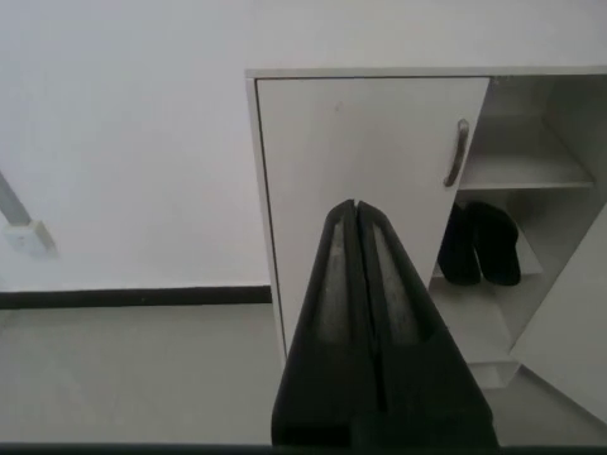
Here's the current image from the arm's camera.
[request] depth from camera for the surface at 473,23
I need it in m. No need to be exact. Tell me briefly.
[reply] About 0.55 m from the camera.
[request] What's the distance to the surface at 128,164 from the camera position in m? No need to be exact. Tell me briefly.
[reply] Roughly 0.92 m.
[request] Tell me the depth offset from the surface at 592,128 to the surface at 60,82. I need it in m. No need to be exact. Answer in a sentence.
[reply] My estimate is 0.11 m.
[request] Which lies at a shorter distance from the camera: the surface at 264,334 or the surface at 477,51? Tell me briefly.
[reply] Should be the surface at 477,51.
